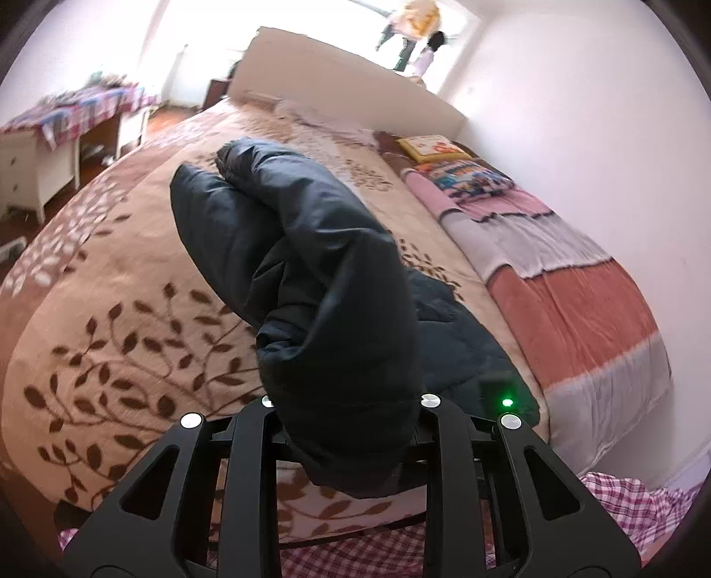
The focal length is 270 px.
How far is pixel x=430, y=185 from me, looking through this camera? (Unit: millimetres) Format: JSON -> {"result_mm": 1104}
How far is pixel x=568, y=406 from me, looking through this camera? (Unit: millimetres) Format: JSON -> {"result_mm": 398}
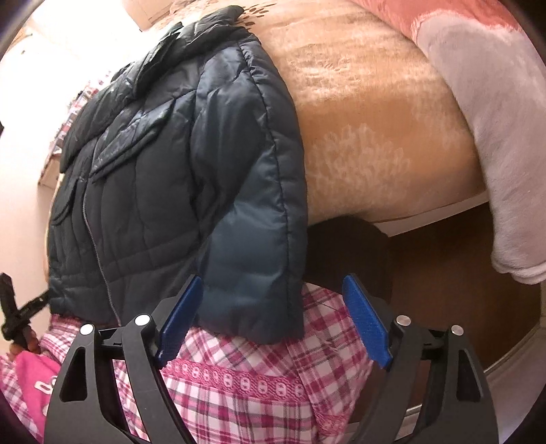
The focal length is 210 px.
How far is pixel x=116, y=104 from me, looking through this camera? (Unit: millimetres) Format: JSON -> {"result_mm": 224}
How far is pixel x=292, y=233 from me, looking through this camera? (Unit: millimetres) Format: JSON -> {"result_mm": 122}
